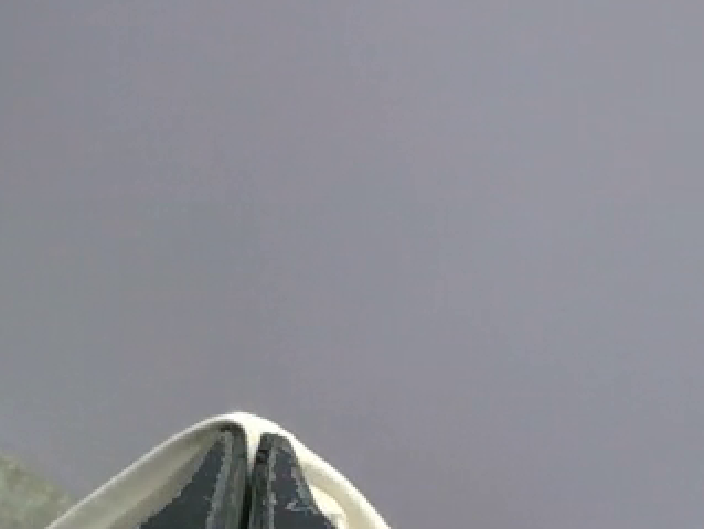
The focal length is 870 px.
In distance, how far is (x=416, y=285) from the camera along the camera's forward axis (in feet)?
2.543

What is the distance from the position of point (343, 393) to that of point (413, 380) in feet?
0.226

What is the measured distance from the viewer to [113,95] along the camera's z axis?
26.07 inches

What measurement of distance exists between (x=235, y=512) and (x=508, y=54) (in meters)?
0.614

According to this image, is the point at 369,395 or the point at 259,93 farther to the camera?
the point at 369,395

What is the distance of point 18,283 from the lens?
0.737m

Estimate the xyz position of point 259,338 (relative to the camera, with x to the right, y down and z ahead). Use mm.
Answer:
(-85, 69, 789)

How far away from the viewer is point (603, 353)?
0.832m

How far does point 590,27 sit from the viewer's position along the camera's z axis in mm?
670

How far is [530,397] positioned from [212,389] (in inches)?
12.23

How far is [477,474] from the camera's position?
905 mm

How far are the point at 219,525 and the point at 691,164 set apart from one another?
2.333 feet

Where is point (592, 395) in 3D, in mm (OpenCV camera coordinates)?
(236, 131, 860)

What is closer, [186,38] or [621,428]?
[186,38]

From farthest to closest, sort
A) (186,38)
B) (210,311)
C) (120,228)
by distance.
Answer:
(210,311), (120,228), (186,38)

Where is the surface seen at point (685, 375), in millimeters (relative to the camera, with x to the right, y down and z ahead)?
(324, 110, 856)

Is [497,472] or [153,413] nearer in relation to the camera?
[153,413]

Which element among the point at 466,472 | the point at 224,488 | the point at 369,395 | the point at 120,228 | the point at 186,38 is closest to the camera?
the point at 224,488

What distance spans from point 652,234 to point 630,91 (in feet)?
0.445

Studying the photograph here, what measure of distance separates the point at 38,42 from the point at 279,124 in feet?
0.617

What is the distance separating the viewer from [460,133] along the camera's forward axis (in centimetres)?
70.4

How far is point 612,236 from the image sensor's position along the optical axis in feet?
2.511

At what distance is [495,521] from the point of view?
0.945m
